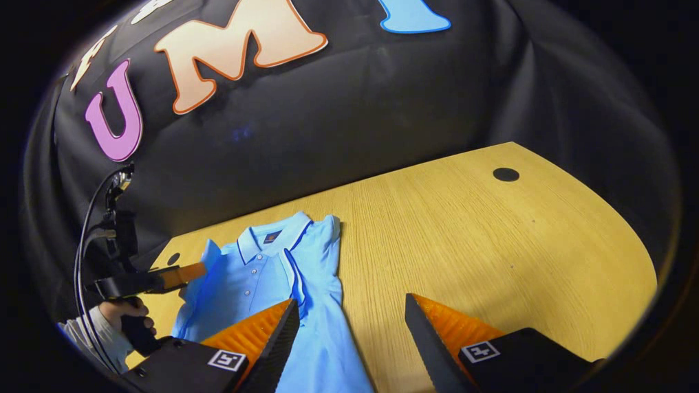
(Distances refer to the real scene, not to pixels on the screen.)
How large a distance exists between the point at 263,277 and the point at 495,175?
480 millimetres

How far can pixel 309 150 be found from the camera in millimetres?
456

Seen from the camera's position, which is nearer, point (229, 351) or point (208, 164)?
point (229, 351)

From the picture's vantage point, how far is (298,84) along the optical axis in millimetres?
369

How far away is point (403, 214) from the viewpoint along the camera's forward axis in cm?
35.9

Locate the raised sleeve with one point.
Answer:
(208, 256)

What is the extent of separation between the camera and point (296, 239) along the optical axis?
1.238 feet

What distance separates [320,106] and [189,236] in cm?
56.9

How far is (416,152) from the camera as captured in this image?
19.05 inches

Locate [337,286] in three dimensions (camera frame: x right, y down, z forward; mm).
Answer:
(-15, 131, 261)

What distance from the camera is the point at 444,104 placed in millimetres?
419

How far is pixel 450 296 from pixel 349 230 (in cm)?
20.7

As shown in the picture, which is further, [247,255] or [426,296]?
[247,255]

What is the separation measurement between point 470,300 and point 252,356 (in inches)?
8.94

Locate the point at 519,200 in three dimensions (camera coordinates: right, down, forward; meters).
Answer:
(0.289, 0.003, 0.293)

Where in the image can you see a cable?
(80, 255)

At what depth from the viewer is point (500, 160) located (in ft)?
1.34

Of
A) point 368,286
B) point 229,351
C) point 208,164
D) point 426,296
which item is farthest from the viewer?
point 208,164

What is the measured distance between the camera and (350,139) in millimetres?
450
